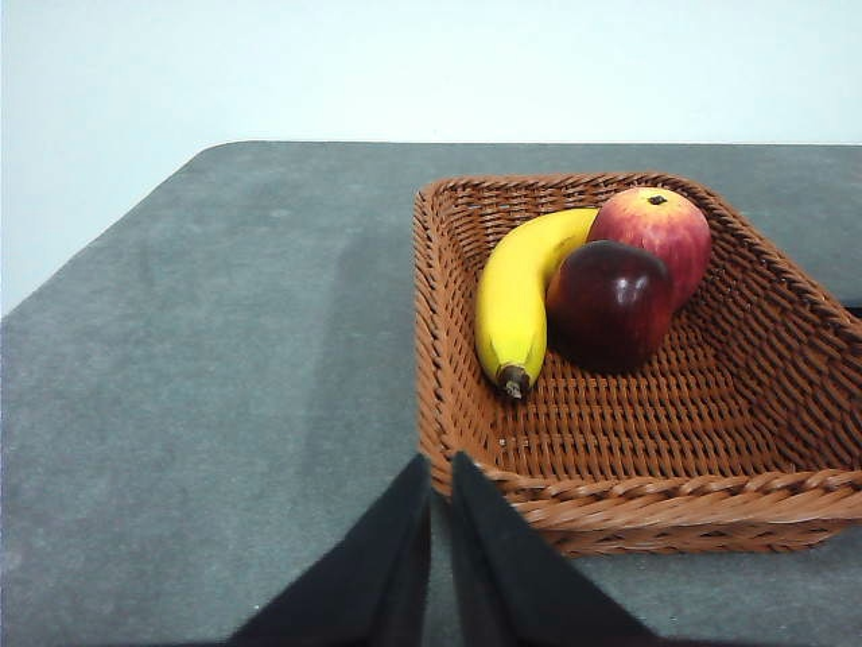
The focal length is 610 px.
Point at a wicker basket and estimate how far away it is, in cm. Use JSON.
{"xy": [722, 448], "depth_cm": 27.8}
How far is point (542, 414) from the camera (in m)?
0.296
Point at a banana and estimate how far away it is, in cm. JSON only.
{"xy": [528, 255], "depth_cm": 35.5}
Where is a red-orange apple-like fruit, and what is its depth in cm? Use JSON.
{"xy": [651, 219], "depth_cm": 33.6}
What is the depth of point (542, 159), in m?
0.664
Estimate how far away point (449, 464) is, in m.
0.196
